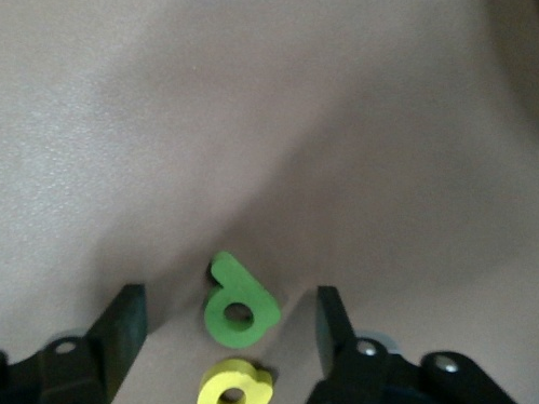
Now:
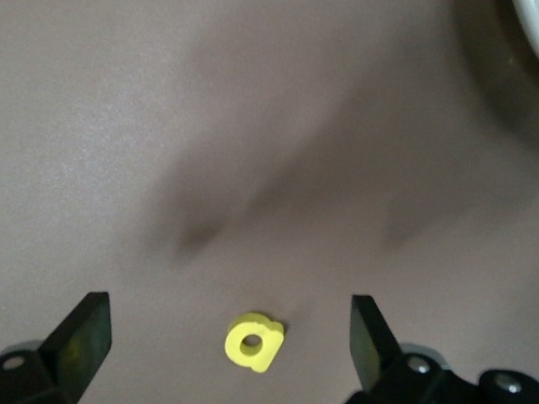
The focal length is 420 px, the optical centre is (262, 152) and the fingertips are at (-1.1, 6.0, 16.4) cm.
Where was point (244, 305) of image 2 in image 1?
[223, 350]
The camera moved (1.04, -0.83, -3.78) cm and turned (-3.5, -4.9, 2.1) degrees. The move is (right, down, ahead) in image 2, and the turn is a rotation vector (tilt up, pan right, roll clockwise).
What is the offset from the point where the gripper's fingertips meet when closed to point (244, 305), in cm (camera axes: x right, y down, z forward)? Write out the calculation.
Match in image 1: (223, 350)
Lens distortion: small
Without the rotation = (223, 350) rotated by (3.5, 4.9, -2.1) degrees = (266, 319)
Disparity in x = 266 − 244 = 22 px
Pixels from centre = 266 − 262 = 4 px
Depth = (focal length × move right − pixels from centre × move ahead) / disparity = (420 × 1.04 − 4 × (-3.78)) / 22 = (436.8 − (-15.12)) / 22 = 451.92 / 22 = 20.5 cm
Right of the camera = (x − centre x) × depth / focal length = (244 − 262) × 20.5 / 420 = -0.9 cm
Down from the camera = (y − centre y) × depth / focal length = (305 − 152) × 20.5 / 420 = 7.5 cm
From the fingertips = (right, down, depth) − fingertips = (-0.9, 7.5, 20.5) − (-1.1, 6.0, 16.4) = (0.2, 1.5, 4.1) cm
Would the fingertips close on that exact spot? no
